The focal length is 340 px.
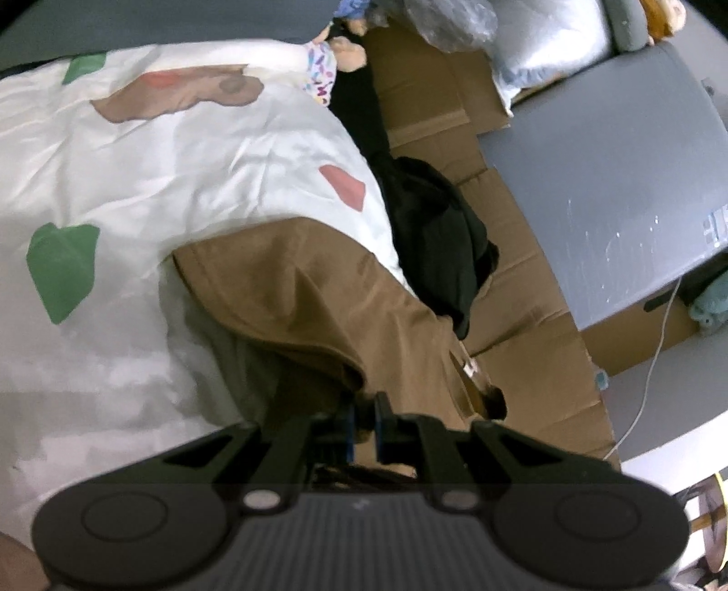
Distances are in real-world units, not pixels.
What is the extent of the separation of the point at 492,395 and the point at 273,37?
60.6 centimetres

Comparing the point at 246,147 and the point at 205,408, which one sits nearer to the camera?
the point at 205,408

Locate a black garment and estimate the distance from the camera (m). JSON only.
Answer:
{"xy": [432, 237], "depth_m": 0.463}

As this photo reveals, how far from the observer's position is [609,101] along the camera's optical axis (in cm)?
39.5

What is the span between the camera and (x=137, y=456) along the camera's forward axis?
0.13 m

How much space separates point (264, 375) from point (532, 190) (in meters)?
0.56

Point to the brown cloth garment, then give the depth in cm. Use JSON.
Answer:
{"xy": [310, 291], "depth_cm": 21.5}

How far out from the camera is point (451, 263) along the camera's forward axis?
469 millimetres

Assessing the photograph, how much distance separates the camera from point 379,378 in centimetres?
33.0

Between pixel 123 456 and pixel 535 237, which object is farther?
pixel 535 237

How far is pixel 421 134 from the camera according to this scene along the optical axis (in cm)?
53.2

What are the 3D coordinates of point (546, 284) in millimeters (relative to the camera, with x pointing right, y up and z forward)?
(334, 67, 556)

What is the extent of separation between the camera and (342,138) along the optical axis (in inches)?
14.38

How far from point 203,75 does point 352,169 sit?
0.20 m

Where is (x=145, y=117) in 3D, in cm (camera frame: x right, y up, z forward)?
(-17.9, 16.5, 19.6)

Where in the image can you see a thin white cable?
[649, 377]

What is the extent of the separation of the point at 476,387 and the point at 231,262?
1.464 ft

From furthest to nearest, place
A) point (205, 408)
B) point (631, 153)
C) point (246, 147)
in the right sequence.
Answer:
point (631, 153) → point (246, 147) → point (205, 408)

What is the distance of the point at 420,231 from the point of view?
0.47m

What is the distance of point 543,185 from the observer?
1.696ft
